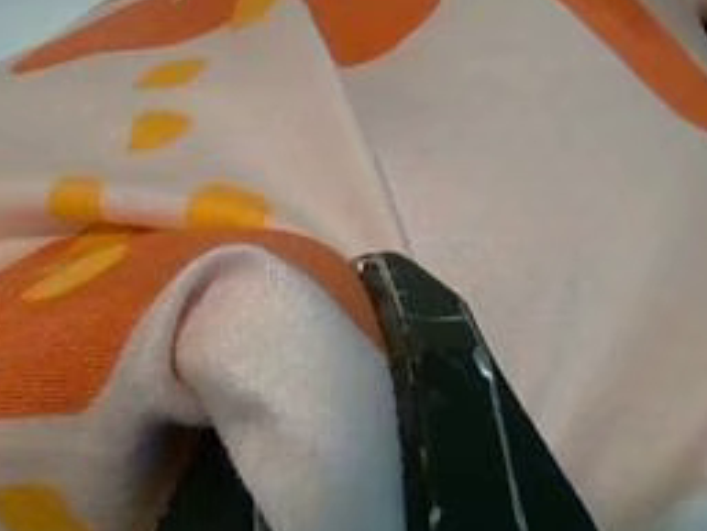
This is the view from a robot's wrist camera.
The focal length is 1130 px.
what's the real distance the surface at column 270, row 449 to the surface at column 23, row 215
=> about 57 millimeters
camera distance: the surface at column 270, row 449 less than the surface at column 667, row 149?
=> yes
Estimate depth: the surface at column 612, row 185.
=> about 133 millimeters
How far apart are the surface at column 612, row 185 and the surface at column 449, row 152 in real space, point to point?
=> about 19 millimeters
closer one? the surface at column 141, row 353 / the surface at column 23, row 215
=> the surface at column 141, row 353
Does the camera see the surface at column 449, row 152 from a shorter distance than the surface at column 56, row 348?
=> no
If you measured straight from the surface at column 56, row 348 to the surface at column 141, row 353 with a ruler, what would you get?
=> about 9 millimeters
